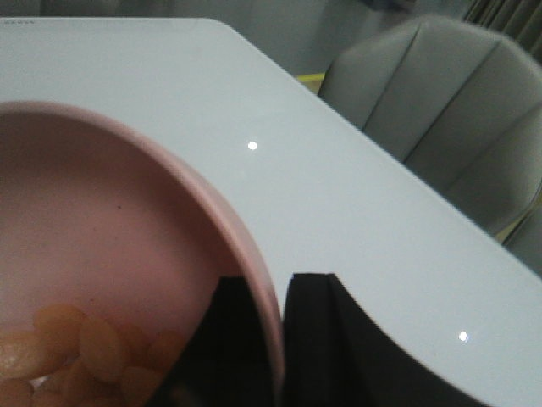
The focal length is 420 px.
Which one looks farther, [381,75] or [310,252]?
[381,75]

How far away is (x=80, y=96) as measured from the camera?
1.780ft

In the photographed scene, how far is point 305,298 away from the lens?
100 mm

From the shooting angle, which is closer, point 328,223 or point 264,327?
point 264,327

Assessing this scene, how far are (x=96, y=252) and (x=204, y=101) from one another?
50.5cm

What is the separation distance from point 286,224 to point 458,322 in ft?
0.710

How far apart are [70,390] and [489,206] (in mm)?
795

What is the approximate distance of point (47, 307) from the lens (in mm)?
160

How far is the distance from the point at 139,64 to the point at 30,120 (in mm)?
590

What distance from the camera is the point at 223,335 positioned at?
85 millimetres

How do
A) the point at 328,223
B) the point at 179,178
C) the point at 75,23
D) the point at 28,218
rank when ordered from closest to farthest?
the point at 179,178 < the point at 28,218 < the point at 328,223 < the point at 75,23

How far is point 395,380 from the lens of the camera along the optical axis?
0.232 ft

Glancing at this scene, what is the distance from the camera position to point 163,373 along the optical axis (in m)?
0.145

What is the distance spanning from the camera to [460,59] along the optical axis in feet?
2.874

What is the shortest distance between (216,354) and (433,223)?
56.3 centimetres

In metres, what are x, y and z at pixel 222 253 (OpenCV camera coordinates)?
(-0.015, 0.020, 0.138)

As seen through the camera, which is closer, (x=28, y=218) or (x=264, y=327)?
(x=264, y=327)

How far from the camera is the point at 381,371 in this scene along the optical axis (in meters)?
0.073

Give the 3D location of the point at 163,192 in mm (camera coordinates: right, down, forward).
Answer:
(-34, -1, 136)

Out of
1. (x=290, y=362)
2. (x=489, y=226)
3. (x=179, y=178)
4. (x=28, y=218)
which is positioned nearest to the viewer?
(x=290, y=362)

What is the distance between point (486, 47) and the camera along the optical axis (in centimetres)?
86.0

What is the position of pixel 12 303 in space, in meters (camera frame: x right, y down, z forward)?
(-0.094, 0.040, 0.155)

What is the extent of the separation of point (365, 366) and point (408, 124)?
934 mm
